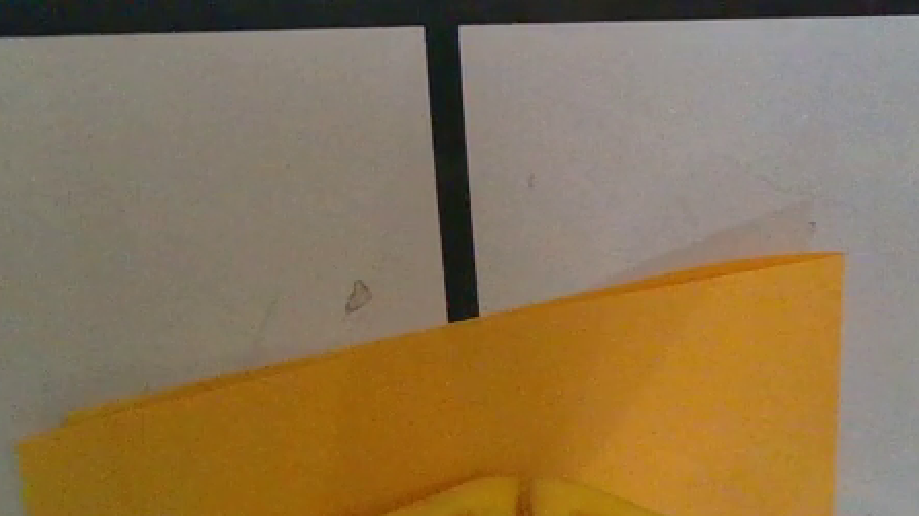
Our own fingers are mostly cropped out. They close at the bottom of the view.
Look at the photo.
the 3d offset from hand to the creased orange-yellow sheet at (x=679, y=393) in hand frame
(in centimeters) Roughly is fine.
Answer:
2 to the right / 1 up / 2 forward
